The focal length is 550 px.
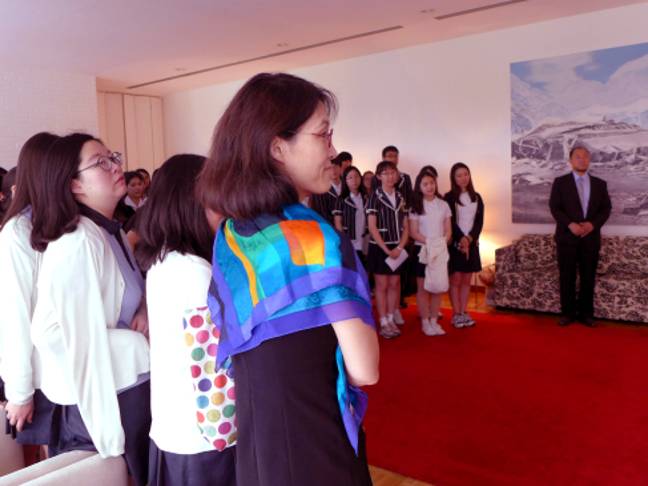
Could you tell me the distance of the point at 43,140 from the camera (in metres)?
1.87

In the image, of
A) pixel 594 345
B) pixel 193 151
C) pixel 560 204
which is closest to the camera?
pixel 594 345

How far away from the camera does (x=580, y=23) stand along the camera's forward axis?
21.2 ft

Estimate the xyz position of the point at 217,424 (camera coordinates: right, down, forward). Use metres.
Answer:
(-0.28, 0.47, 1.44)

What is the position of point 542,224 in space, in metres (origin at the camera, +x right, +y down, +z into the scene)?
(2.72, -0.23, 6.90)

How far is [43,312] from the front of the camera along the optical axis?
5.36 feet

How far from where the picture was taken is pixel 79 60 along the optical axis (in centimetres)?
799

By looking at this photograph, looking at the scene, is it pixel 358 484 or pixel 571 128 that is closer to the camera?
pixel 358 484

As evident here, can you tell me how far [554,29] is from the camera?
6645 mm

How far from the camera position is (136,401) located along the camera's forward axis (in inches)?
69.4

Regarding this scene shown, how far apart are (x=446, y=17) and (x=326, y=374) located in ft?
20.6

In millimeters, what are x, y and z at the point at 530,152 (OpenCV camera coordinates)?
(2586, -1136, 6928)

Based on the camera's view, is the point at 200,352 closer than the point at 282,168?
No

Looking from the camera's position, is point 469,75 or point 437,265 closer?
point 437,265

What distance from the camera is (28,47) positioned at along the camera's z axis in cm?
716

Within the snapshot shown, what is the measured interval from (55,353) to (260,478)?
92 centimetres

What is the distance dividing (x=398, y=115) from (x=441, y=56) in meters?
0.99

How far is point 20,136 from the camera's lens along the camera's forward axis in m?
8.40

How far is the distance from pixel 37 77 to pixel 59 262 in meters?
8.29

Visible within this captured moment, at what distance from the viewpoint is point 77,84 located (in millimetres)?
9010

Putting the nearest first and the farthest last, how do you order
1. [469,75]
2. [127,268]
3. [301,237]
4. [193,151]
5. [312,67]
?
[301,237], [127,268], [469,75], [312,67], [193,151]

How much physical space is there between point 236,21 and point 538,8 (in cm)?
341

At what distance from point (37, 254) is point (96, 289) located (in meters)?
0.39
